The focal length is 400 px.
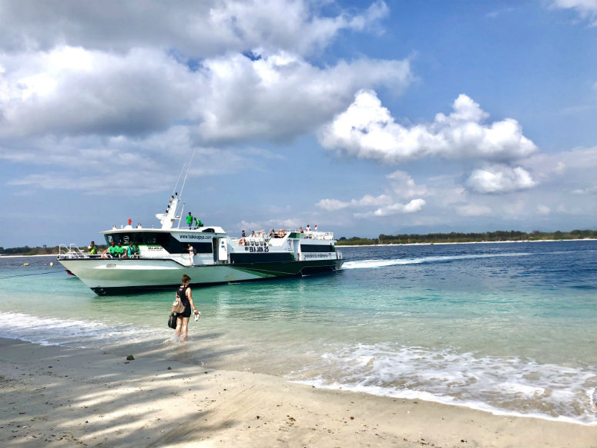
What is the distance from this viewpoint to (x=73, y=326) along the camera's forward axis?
14.5m

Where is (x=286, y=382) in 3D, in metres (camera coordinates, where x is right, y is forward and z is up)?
(-0.22, 7.48, -2.95)

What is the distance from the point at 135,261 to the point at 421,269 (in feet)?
105

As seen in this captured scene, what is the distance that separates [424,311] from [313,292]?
9501 millimetres

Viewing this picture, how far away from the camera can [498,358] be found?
9.35 meters

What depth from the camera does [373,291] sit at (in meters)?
25.4

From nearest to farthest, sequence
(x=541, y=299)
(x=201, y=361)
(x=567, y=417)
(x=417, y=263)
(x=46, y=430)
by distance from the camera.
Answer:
(x=46, y=430), (x=567, y=417), (x=201, y=361), (x=541, y=299), (x=417, y=263)

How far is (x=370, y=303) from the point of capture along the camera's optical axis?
1955 cm

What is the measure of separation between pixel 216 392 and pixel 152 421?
1.47 meters

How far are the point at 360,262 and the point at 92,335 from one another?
53.7 metres

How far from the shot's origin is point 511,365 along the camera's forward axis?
8711 millimetres

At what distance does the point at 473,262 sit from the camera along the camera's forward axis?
183 feet

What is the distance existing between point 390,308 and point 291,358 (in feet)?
31.2

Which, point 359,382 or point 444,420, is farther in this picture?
point 359,382

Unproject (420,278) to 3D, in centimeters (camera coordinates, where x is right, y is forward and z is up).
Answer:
(1032, 3388, -461)

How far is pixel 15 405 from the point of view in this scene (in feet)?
19.7

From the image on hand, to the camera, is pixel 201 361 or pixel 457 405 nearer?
pixel 457 405

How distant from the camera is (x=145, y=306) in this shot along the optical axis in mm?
19688

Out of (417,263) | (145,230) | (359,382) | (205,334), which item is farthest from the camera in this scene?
(417,263)

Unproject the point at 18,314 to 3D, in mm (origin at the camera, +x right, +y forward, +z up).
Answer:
(-12661, 18156, -4070)

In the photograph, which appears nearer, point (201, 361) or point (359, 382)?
point (359, 382)

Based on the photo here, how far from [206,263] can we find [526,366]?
22398 mm

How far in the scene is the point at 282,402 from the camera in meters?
6.34
